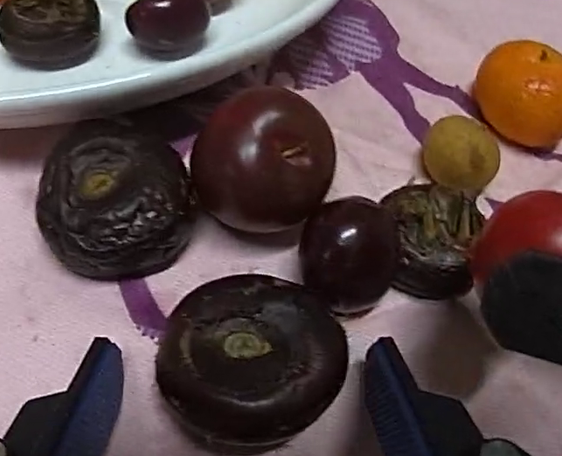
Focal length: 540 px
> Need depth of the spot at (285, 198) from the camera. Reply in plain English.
The spot at (285, 198) is at a depth of 13.3 centimetres.
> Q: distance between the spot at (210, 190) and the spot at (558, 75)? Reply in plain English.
The spot at (558, 75) lies at a distance from the spot at (210, 190) of about 13.8 centimetres.
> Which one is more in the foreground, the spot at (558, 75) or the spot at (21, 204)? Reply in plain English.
Between the spot at (558, 75) and the spot at (21, 204), the lens is nearest to the spot at (21, 204).
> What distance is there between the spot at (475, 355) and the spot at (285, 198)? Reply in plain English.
From the spot at (475, 355) to the spot at (285, 198) it is 6.9 centimetres.
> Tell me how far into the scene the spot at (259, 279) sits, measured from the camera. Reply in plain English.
The depth of the spot at (259, 279) is 12.4 centimetres.
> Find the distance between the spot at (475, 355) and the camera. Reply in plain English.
From the look of it, the spot at (475, 355) is 14.0 centimetres from the camera.
